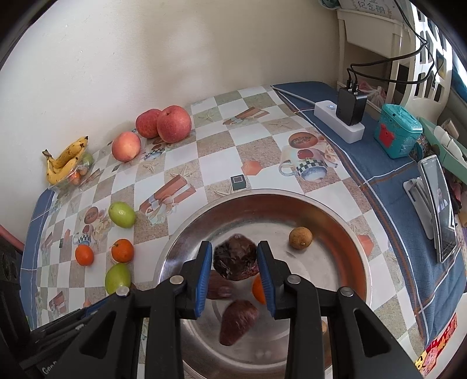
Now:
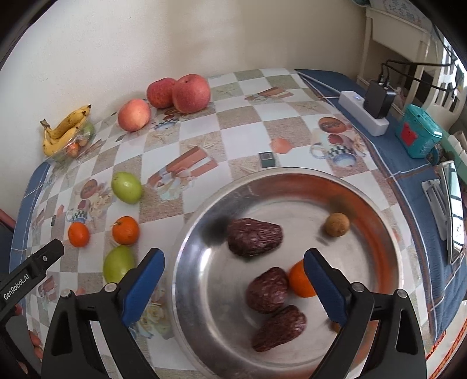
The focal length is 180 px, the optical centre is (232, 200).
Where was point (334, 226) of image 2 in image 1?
[295, 239]
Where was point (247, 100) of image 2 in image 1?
[225, 124]
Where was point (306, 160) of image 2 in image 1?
[276, 178]
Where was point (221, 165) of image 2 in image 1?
[199, 191]
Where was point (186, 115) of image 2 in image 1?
[171, 145]
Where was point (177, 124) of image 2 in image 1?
[163, 154]
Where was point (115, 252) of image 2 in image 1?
[114, 268]
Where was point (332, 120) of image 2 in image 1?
[303, 135]
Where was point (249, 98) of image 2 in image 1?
[227, 122]
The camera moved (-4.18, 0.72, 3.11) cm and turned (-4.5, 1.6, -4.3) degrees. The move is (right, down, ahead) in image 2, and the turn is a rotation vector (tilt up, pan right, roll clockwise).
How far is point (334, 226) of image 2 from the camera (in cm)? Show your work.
In image 1: (295, 239)
Lens distortion: too large to triangulate
Estimated depth ≈ 16.0 cm
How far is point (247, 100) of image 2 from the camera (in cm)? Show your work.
In image 1: (225, 124)
Lens distortion: too large to triangulate
Estimated depth ≈ 31.3 cm
